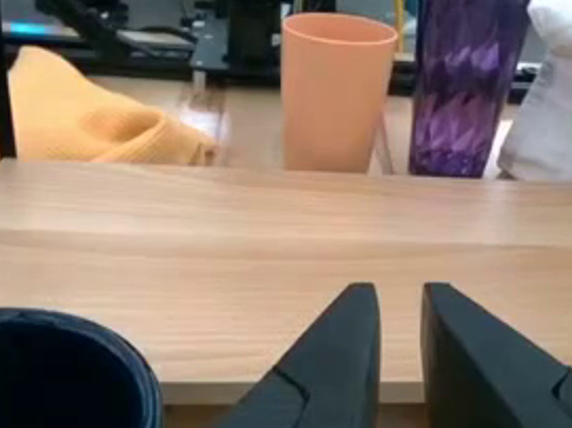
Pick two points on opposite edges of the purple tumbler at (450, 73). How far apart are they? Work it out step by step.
Real span ≈ 7.3 cm
Edge pixels: (416, 70), (512, 80)
Span in pixels = √((512 − 416)² + (80 − 70)²) = 97 px
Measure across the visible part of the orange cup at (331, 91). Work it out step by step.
Real span ≈ 6.8 cm
Edge pixels: (281, 89), (384, 95)
Span in pixels = √((384 − 281)² + (95 − 89)²) = 103 px
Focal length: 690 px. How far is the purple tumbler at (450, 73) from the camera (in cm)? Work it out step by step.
Distance from the camera = focal length × real span / span in pixels = 690 × 7.3 / 97 = 51.9 cm
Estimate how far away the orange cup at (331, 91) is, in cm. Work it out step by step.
Distance from the camera = focal length × real span / span in pixels = 690 × 6.8 / 103 = 45.6 cm
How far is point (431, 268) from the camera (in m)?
0.355
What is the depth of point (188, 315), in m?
0.295
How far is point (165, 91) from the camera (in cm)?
69.0
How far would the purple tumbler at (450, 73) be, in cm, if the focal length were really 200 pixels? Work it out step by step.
Distance from the camera = focal length × real span / span in pixels = 200 × 7.3 / 97 = 15.1 cm
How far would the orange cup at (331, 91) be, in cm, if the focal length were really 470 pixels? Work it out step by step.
Distance from the camera = focal length × real span / span in pixels = 470 × 6.8 / 103 = 31.0 cm
